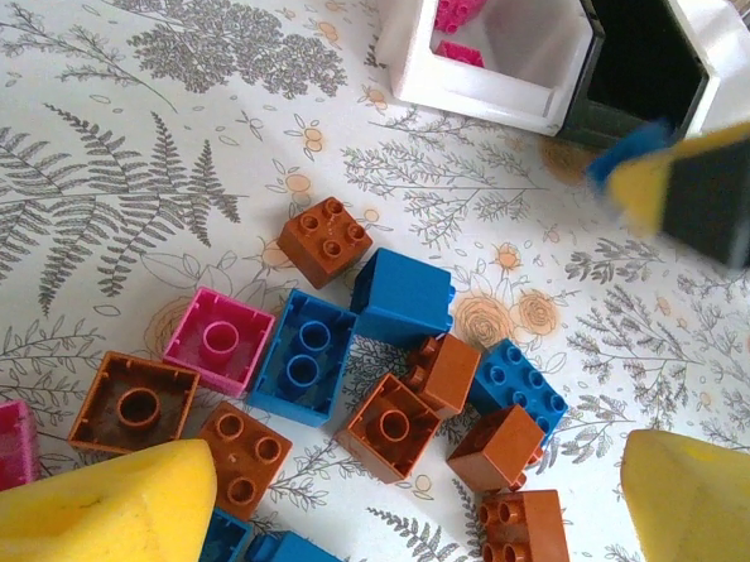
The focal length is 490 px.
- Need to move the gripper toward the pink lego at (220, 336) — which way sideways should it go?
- left
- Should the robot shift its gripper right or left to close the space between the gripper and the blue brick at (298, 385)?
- left
